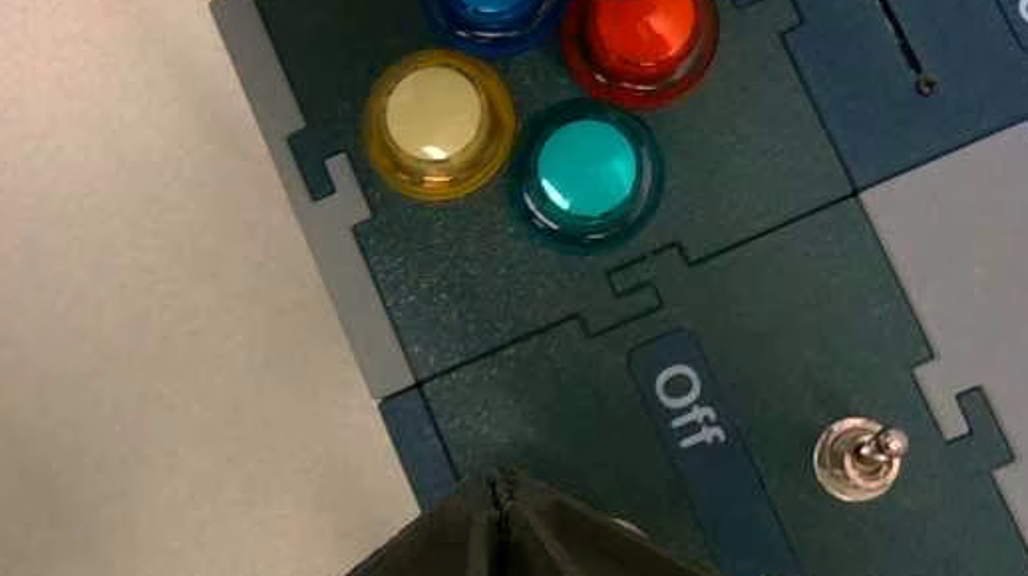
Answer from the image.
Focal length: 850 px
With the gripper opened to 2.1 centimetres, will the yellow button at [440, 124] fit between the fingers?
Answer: no
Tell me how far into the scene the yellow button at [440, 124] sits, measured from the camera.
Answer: ~175 millimetres
